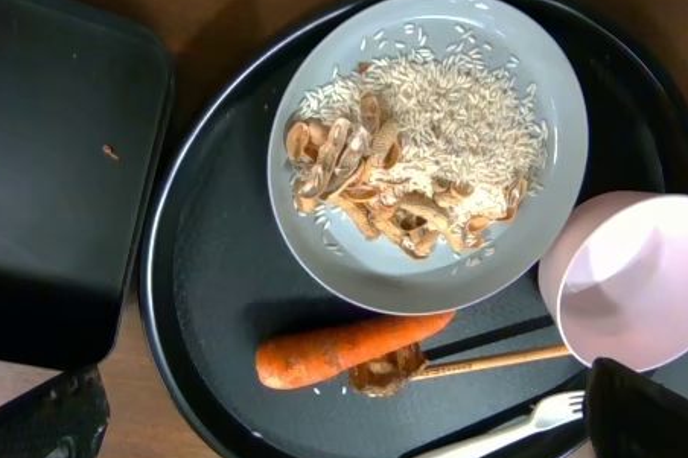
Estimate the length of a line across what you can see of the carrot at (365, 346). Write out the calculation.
True size ≈ 11.4 cm
Opposite edges: (258, 368), (437, 332)
Apparent size = √((437 − 258)² + (368 − 332)²) = 183 px
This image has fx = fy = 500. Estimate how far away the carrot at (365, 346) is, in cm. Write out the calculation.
Distance from the camera = focal length × true size ÷ apparent size = 500 × 11.4 ÷ 183 = 31.1 cm
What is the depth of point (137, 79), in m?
0.260
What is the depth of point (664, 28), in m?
0.298
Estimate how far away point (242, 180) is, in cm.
28.4
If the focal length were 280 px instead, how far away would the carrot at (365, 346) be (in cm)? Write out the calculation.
Distance from the camera = focal length × true size ÷ apparent size = 280 × 11.4 ÷ 183 = 17.4 cm
